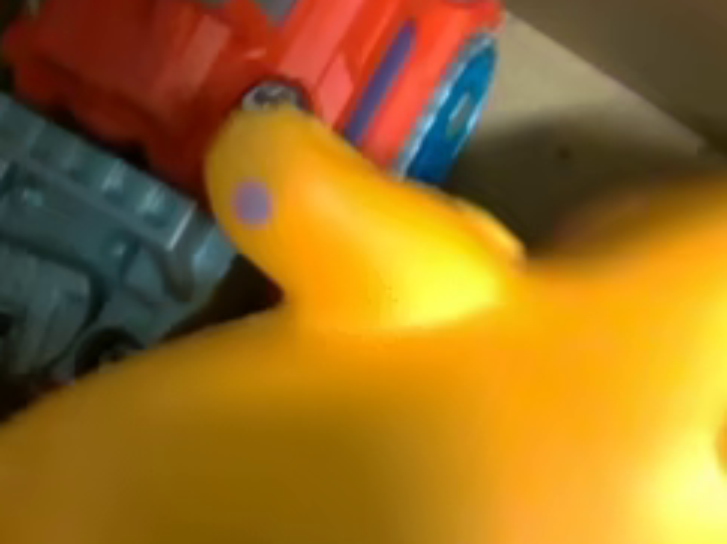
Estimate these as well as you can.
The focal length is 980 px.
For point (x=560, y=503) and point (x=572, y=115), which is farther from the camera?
point (x=572, y=115)
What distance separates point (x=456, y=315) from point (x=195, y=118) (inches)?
2.0 inches
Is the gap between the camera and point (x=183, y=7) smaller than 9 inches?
yes
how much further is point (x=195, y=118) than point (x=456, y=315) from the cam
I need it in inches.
1.1 inches
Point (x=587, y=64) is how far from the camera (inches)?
7.4 inches
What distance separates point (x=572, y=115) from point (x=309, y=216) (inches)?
3.9 inches
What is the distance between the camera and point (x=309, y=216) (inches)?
4.0 inches
